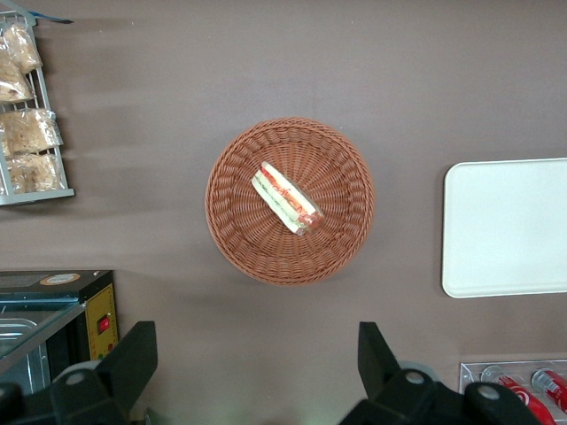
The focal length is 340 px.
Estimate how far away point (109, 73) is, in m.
0.58
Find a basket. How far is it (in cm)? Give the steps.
Location: (231, 230)
Opposite edges: (230, 261), (349, 142)
Apparent span = sqrt((349 - 230)^2 + (261 - 142)^2) = 168 px
True span: about 27.7 cm
Depth = focal length * true span / apparent span = 340 * 27.7 / 168 = 56.1 cm
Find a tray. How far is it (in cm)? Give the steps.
Location: (506, 228)
Opposite edges: (504, 161), (504, 295)
Apparent span = 295 - 161 = 134 px
True span: about 25.4 cm
Depth = focal length * true span / apparent span = 340 * 25.4 / 134 = 64.4 cm
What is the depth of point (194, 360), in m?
0.67
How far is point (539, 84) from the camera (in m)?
0.60
